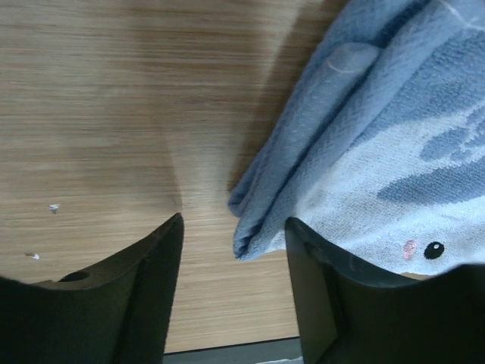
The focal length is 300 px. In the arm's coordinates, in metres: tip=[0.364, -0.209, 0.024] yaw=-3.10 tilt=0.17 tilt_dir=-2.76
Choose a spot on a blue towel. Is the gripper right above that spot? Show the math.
Blue towel: pixel (373, 155)
Where the gripper would land: (236, 220)
Error right in the picture ~ 0.055 m
Error up in the picture ~ 0.042 m
Picture right, in the arm's axes = (cos(yaw), sin(yaw)) = (cos(-3.10), sin(-3.10)) = (-0.999, -0.042)
Picture up, in the arm's axes = (-sin(yaw), cos(yaw)) = (0.042, -0.999)
Move = error right * picture right + error up * picture up = 0.055 * (-0.999, -0.042) + 0.042 * (0.042, -0.999) = (-0.053, -0.044) m
Goal = tip + move = (0.364, -0.209) + (-0.053, -0.044) = (0.311, -0.253) m
Length of the move = sqrt((-0.053)**2 + (-0.044)**2) = 0.069 m
Lined up (within 0.02 m)? 0.069 >= 0.02, so no
